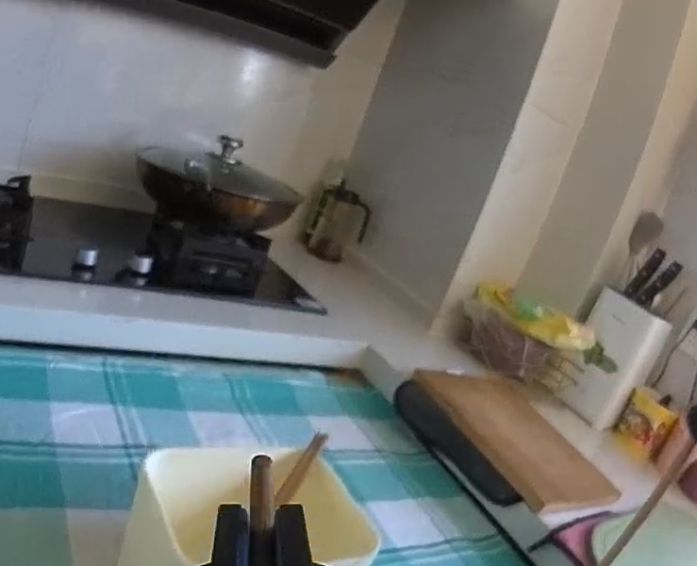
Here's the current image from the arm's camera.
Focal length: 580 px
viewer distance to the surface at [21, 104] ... 102 centimetres
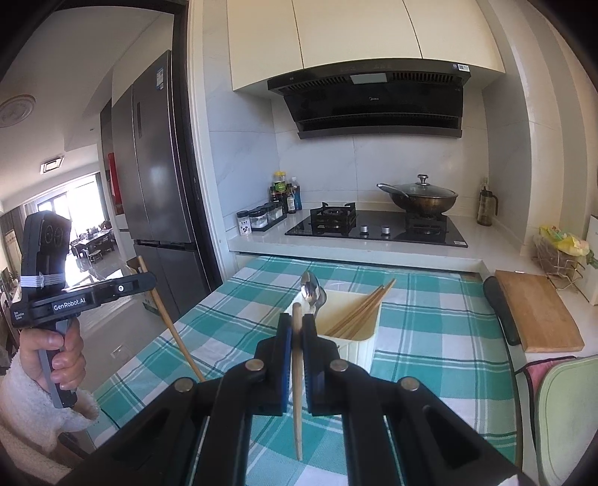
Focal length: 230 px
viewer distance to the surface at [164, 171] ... 94 centimetres
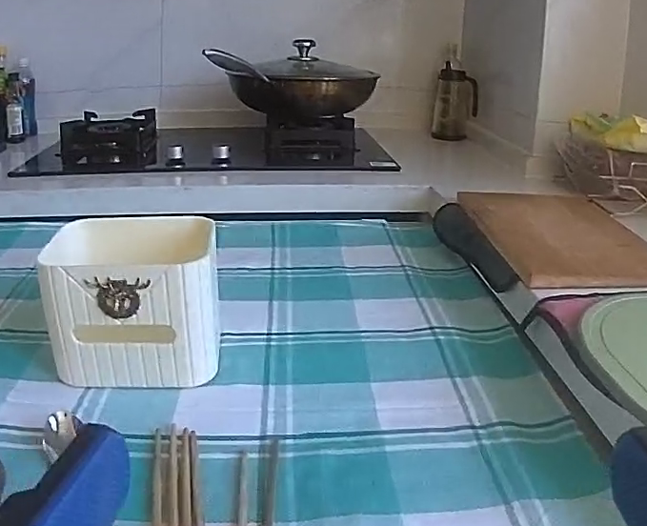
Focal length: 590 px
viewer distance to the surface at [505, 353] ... 59 centimetres
